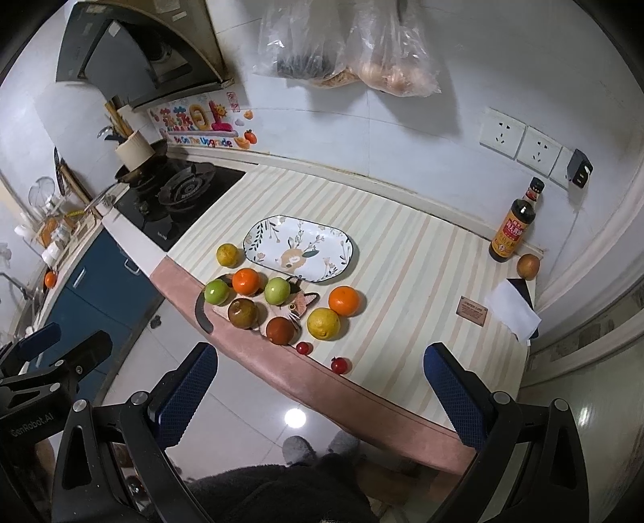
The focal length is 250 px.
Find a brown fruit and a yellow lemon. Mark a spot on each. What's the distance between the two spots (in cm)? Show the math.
Brown fruit: pixel (280, 331), depth ~ 46.2 cm
Yellow lemon: pixel (323, 324), depth ~ 45.3 cm
Offset across the image ~ 8.2 cm
Depth offset = 46.2 - 45.3 = 0.9 cm
Total distance = sqrt(offset across the image**2 + depth offset**2) = sqrt(8.2**2 + 0.9**2) = 8.2 cm
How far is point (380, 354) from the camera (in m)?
0.460
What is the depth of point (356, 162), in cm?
65.2
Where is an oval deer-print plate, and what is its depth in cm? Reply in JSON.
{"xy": [309, 251], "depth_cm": 60.0}
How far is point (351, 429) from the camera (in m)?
0.392
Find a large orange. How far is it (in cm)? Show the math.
Position in the image: (343, 298)
Opposite edges: (331, 291), (357, 309)
Apparent size = sqrt((357 - 331)**2 + (309 - 291)**2) = 32 px
True size ~ 6.3 cm
Depth = focal length * true size / apparent size = 250 * 6.3 / 32 = 49.2 cm
